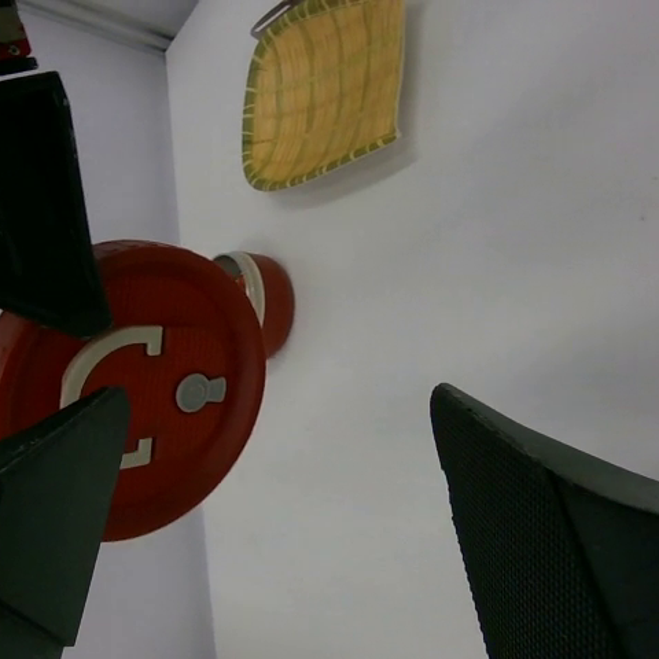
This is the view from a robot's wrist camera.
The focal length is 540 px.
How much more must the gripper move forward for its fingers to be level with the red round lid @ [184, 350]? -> 0.047m from the fingertips.
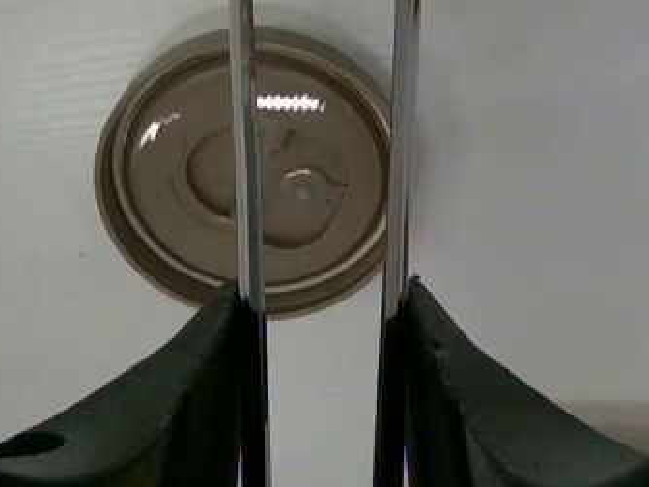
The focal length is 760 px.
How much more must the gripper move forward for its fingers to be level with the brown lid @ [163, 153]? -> 0.109m from the fingertips.
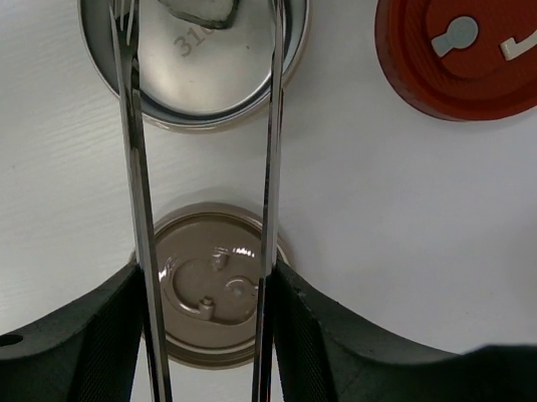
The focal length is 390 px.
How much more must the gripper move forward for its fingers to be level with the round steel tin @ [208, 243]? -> 0.071m from the fingertips.
